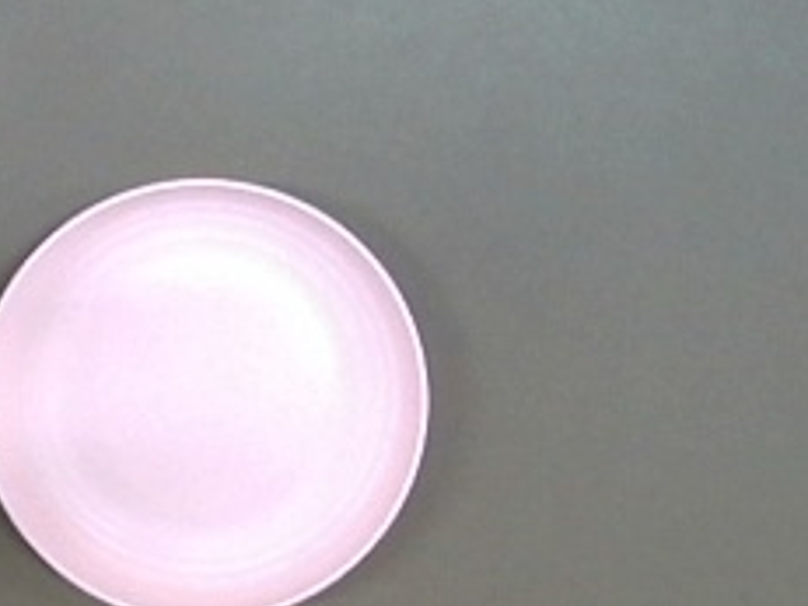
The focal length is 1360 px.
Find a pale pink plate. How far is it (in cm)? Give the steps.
Pixel: (201, 401)
Endpoints: (44, 242), (358, 557)
Span in the image = sqrt((358 - 44)^2 + (557 - 242)^2) = 445 px
Physical span ≈ 19.7 cm
Distance from the camera = focal length * physical span / span in the image = 1360 * 19.7 / 445 = 60.2 cm
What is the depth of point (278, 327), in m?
0.603
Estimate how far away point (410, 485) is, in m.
0.618
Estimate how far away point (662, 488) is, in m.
0.617
